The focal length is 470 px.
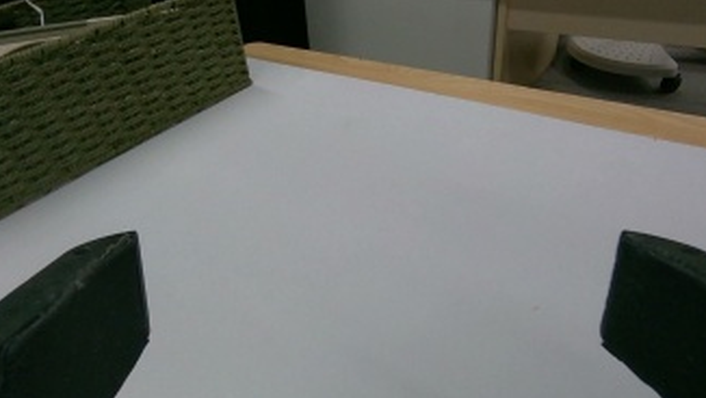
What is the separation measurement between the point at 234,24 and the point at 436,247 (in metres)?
0.366

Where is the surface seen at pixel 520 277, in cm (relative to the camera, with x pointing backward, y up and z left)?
(-28.8, -4.8, -10.1)

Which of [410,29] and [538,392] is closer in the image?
[538,392]

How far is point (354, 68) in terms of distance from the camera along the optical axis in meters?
0.622

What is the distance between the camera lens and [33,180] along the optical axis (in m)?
0.405

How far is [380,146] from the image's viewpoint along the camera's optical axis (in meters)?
0.430

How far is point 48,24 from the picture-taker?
1.964ft

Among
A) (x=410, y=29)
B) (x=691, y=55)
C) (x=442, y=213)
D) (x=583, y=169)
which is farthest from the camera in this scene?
(x=691, y=55)

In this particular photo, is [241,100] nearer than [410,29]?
Yes

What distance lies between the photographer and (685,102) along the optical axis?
1607 millimetres

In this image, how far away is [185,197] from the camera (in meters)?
0.395

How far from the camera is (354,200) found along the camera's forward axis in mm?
369

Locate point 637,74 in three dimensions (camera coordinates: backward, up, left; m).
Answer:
(-1.661, 0.424, -0.970)

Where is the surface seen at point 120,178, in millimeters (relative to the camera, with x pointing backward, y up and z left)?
(-429, 19, 217)

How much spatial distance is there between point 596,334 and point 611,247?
72 mm

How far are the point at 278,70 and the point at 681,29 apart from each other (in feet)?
3.712

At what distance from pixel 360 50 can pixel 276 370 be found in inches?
63.68

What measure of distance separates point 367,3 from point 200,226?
144.4 centimetres

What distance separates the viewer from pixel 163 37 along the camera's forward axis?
47.0 cm

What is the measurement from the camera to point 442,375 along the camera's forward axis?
240 millimetres

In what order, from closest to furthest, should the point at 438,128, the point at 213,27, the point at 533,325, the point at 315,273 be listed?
the point at 533,325, the point at 315,273, the point at 438,128, the point at 213,27

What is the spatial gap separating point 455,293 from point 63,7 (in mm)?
629

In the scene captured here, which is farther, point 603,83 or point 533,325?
point 603,83
